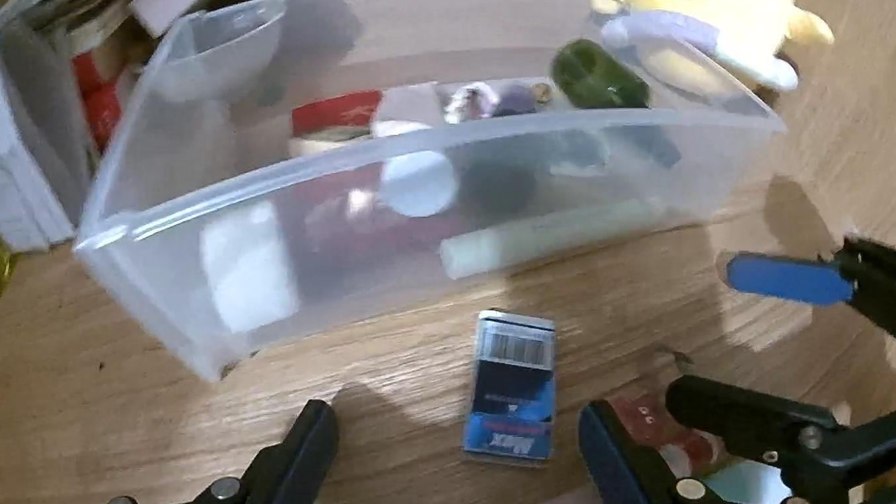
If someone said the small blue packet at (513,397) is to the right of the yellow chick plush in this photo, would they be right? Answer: no
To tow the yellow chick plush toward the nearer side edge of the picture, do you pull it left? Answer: no
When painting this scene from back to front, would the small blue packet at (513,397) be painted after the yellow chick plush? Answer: yes
